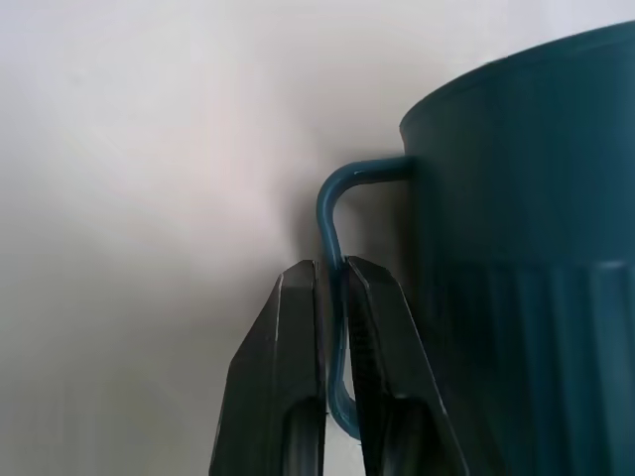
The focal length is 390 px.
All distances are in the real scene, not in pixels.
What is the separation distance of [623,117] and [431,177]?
34mm

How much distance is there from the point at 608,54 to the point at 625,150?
16 millimetres

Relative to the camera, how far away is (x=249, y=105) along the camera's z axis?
0.116 metres

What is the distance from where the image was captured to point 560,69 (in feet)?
0.221

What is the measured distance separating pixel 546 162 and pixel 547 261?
0.018 m

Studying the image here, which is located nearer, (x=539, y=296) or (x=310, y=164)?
(x=539, y=296)

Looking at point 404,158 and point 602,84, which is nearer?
point 602,84

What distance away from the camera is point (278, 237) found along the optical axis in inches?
4.39

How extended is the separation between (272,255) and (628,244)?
79mm

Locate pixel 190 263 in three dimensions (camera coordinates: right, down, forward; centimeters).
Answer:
(-3.3, 0.7, 10.5)

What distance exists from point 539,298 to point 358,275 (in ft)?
0.108

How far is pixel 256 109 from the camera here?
116 millimetres

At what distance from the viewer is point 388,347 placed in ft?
0.202

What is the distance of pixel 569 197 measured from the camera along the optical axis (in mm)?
69

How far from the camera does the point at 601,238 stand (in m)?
0.066

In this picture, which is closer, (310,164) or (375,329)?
(375,329)

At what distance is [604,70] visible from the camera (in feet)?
0.211

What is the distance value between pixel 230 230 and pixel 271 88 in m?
0.045

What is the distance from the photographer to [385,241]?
4.18 inches

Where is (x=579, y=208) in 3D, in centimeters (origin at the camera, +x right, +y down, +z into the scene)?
(4.7, -0.5, 6.8)

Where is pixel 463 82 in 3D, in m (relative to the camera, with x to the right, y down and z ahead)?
(0.029, -0.030, 0.075)
